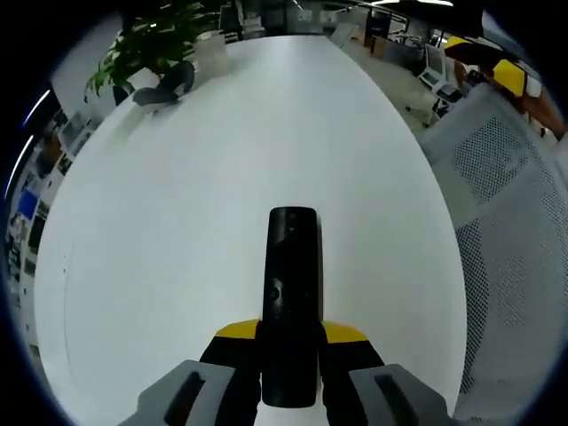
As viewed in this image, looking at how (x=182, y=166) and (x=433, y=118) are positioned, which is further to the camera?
(x=433, y=118)

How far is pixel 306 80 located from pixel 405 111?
230.3 centimetres

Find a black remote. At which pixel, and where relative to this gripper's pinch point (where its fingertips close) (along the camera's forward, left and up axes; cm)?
(291, 285), offset (-1.5, -0.2, 1.7)

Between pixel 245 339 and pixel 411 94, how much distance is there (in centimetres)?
351.3

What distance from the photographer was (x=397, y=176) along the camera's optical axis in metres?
0.176

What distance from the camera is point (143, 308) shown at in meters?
0.124

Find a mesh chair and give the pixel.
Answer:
(509, 232)

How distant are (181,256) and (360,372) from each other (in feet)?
0.521

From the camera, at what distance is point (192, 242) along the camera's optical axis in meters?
0.151

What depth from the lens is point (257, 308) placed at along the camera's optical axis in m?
0.128

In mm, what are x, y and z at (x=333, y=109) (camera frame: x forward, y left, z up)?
(230, -59, 175)

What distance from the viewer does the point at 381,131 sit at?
0.683ft

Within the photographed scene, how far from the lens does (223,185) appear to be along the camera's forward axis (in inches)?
6.89

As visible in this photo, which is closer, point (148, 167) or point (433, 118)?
point (148, 167)

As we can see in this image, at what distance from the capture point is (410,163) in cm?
18.4

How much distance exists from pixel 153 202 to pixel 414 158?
32.1 cm

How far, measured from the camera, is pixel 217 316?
125 millimetres

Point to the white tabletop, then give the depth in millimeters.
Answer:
(223, 169), 185 millimeters

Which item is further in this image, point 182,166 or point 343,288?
point 182,166

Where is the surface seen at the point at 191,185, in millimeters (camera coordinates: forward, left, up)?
(177, 110, 47)
